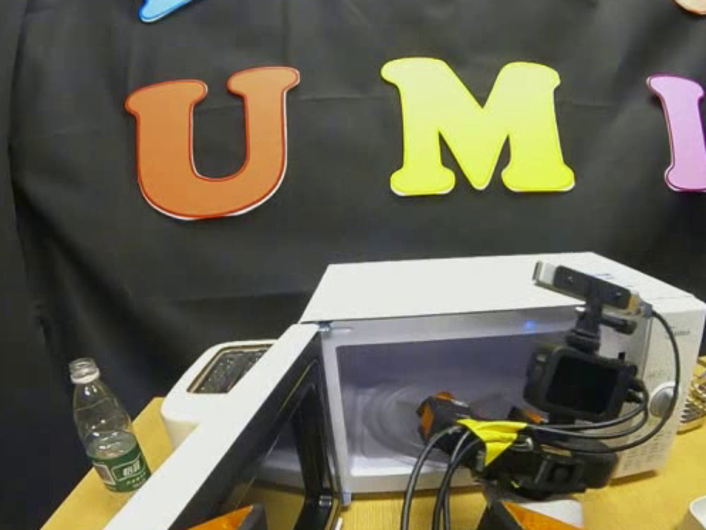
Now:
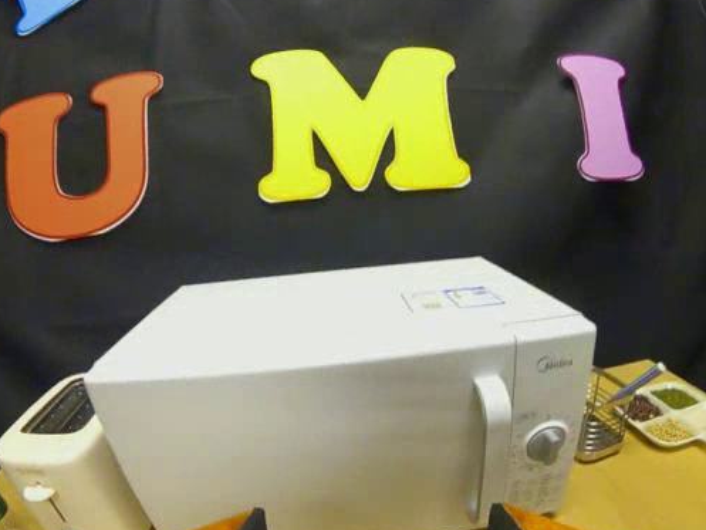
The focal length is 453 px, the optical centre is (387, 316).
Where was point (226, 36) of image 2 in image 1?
[356, 39]
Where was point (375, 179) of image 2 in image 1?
[494, 180]
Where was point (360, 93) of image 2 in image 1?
[479, 101]
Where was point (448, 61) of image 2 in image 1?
[553, 76]
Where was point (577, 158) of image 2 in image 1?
[664, 169]
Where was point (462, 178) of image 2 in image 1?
[567, 183]
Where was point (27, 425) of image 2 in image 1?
[191, 385]
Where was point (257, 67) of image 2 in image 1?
[387, 71]
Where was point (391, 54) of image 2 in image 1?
[504, 67]
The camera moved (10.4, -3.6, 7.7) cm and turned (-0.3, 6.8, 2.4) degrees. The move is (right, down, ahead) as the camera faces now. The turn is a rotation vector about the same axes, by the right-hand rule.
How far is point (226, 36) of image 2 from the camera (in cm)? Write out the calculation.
Match in image 1: (356, 39)
Lens distortion: too large to triangulate
Estimated depth ≈ 56.4 cm
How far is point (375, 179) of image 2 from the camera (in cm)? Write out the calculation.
Match in image 1: (494, 180)
Lens distortion: too large to triangulate
Estimated depth ≈ 68.9 cm
